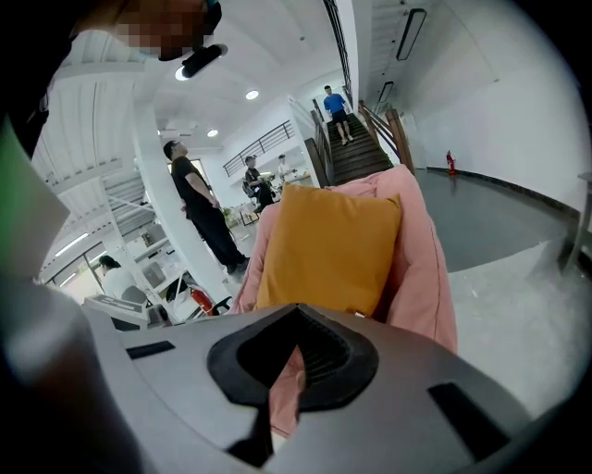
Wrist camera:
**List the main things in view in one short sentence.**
There is a mustard-yellow cushion, pink padded fabric, a staircase, several people, a red object by the wall and a grey and black gripper.

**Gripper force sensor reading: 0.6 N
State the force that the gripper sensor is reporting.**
The gripper force sensor is reporting 0.6 N.

**Find the distance between the point at (356, 140) and the camera.**
10.4 feet.

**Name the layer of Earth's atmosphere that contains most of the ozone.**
The stratosphere

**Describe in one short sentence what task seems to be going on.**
A gripper seems to be facing a cushioned seat, perhaps to handle the pillow on it.

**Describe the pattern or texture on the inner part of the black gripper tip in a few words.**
Fine parallel ridges

**For this photo, is the point at (413, 325) or the point at (281, 144) closer to the camera?**
The point at (413, 325).

**When you look at this photo, can you tell me which of the two, the dark staircase located at (356, 153) or the point at (324, 236), is positioned farther away from the camera that took it?**
The dark staircase located at (356, 153).

**What is the true 3D distance from the point at (241, 118) to the dark staircase located at (356, 153)?**
20.2 feet.

